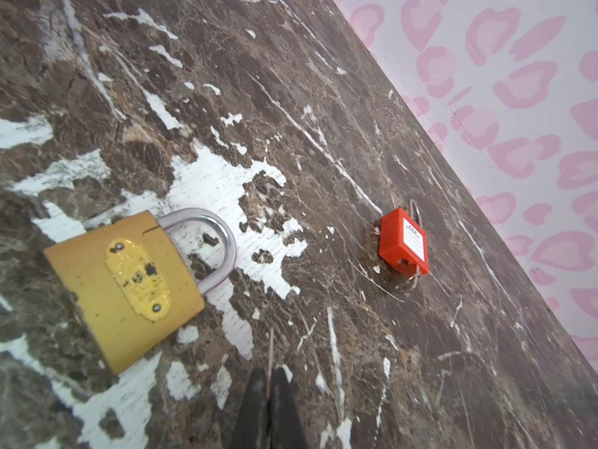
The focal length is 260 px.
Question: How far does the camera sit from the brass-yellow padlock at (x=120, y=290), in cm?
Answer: I'd estimate 9.3 centimeters.

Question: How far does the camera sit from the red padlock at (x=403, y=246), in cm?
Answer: I'd estimate 20.8 centimeters.

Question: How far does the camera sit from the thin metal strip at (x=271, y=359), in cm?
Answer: I'd estimate 12.9 centimeters.

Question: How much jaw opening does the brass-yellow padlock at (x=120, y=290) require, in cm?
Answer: It's about 4.6 centimeters across.

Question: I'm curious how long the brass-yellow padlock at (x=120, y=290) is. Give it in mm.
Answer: I'd put the brass-yellow padlock at (x=120, y=290) at 72 millimeters.

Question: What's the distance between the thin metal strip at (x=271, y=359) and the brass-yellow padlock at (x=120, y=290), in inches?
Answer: My estimate is 3.0 inches.

